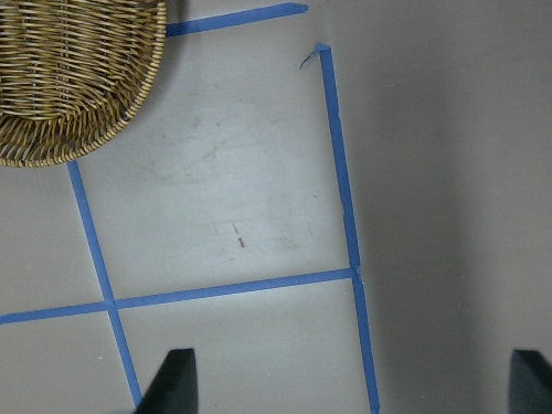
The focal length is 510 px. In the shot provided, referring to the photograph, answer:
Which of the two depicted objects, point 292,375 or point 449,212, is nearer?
point 449,212

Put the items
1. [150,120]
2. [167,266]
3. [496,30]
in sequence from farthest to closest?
[167,266], [150,120], [496,30]

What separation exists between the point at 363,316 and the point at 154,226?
0.21 meters

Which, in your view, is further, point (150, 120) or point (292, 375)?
point (292, 375)

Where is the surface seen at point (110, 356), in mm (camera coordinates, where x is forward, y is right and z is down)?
(513, -161, 146)

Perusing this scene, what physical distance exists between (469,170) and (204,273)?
25.5cm

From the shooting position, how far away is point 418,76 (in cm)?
41.7

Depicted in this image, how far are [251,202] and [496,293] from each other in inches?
9.43

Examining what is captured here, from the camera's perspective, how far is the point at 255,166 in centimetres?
44.8

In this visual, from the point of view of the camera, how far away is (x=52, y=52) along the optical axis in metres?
0.43

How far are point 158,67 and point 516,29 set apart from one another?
285mm

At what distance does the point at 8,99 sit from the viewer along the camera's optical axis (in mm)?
442

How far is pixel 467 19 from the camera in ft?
1.32

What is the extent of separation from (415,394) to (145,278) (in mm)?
284

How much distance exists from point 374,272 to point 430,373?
120 millimetres

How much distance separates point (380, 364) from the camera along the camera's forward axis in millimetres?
493

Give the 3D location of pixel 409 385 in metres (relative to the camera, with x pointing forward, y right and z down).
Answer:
(0.497, 0.130, 0.174)

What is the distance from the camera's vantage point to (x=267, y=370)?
19.84 inches

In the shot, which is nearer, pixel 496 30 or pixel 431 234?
pixel 496 30

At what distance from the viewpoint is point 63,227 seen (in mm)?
478

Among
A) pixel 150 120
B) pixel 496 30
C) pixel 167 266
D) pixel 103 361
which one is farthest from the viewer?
pixel 103 361

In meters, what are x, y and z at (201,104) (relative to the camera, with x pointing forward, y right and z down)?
(0.437, -0.063, -0.087)

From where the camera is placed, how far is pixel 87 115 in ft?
1.43
